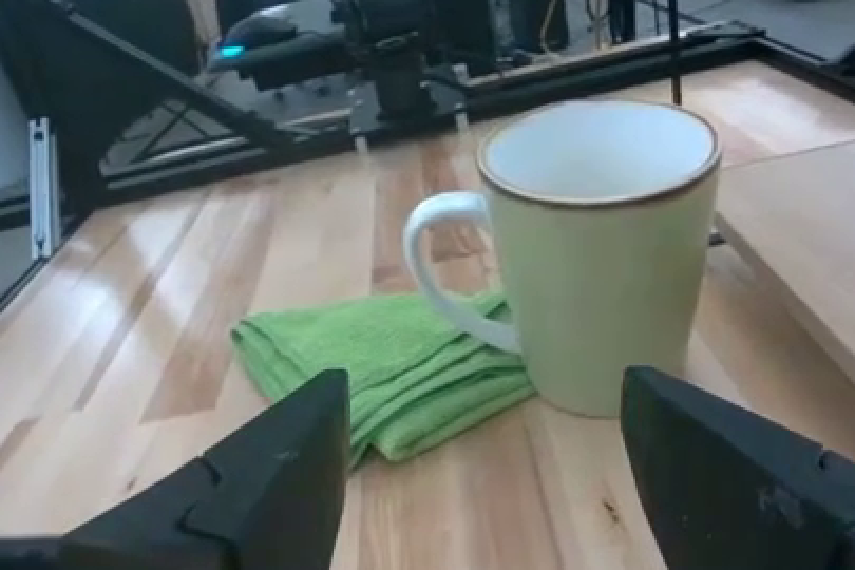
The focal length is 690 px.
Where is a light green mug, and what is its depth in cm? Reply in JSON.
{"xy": [598, 172], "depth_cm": 30.2}
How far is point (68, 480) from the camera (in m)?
0.358
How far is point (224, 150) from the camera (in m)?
0.771
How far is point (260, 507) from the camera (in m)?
0.064
